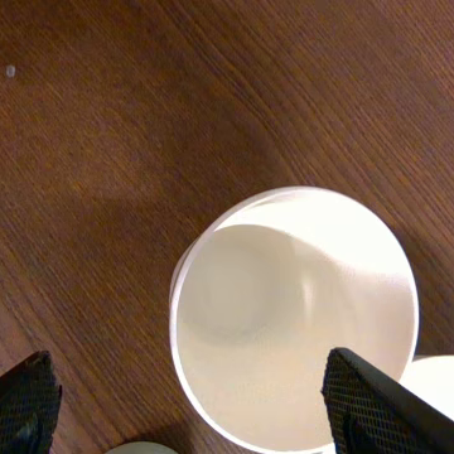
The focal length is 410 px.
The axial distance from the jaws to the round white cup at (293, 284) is 92 millimeters.
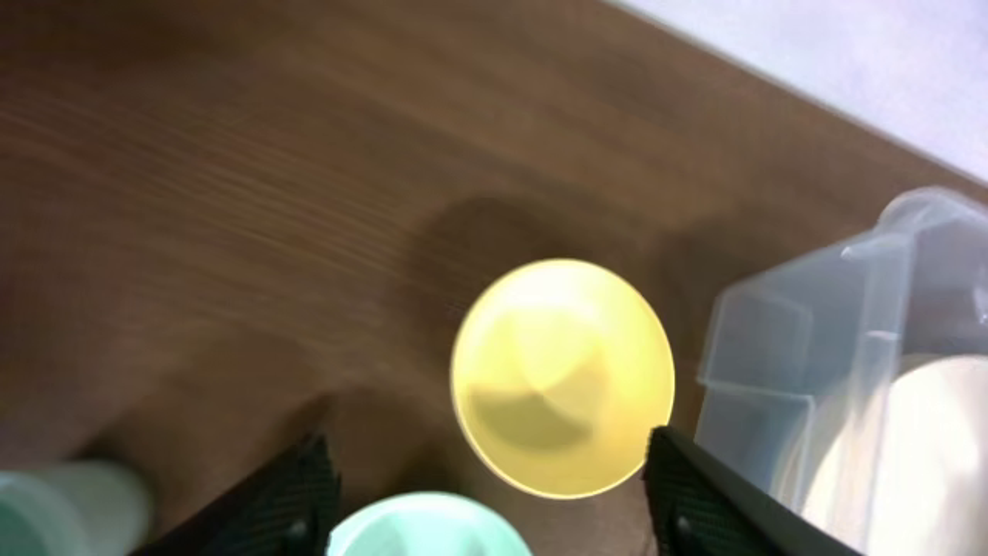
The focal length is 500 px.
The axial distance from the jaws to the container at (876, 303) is 111 millimeters.
